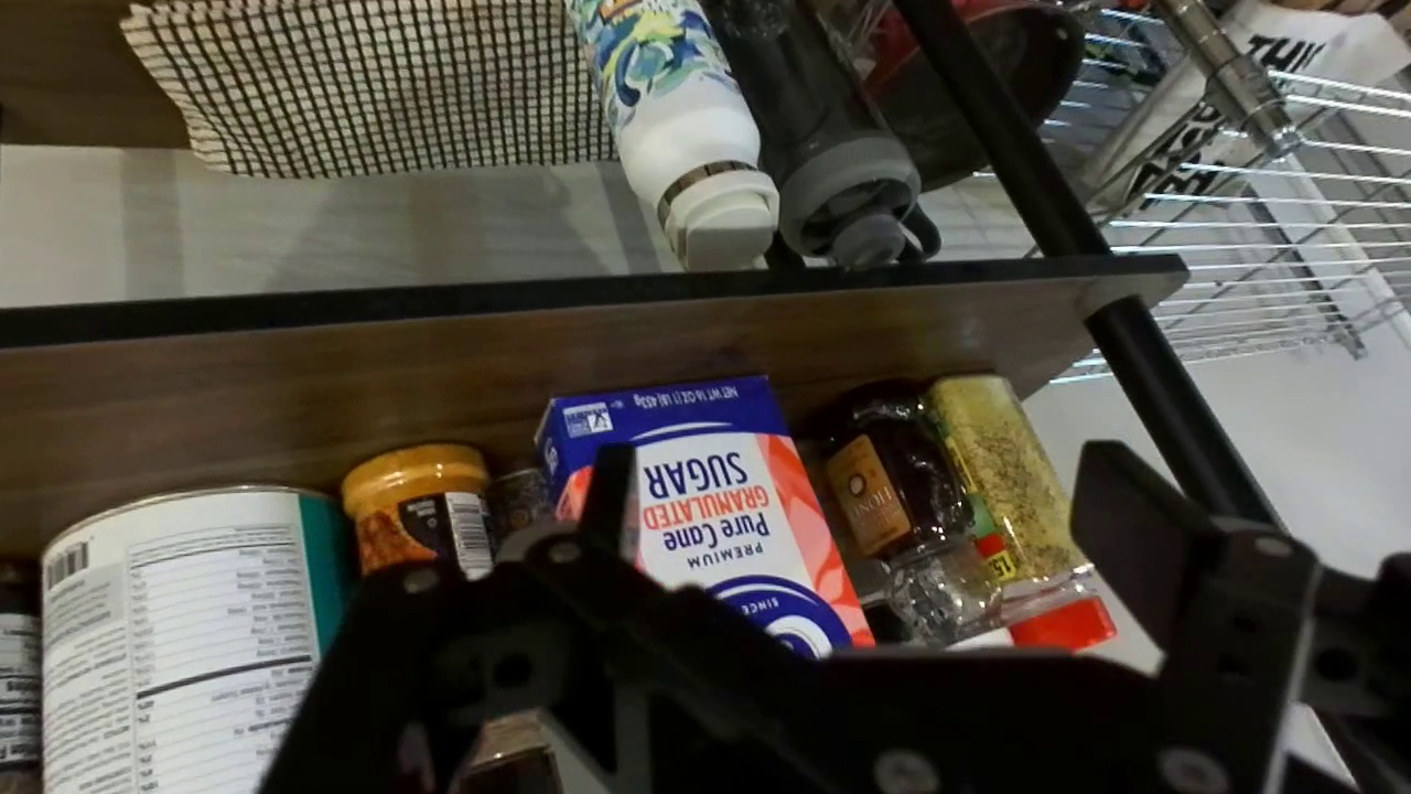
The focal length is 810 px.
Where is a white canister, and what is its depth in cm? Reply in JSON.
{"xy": [674, 103], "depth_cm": 41.0}
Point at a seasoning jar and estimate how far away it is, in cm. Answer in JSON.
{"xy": [413, 492], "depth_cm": 29.7}
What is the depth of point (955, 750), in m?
0.07
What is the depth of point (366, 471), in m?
0.30
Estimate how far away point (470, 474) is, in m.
0.31
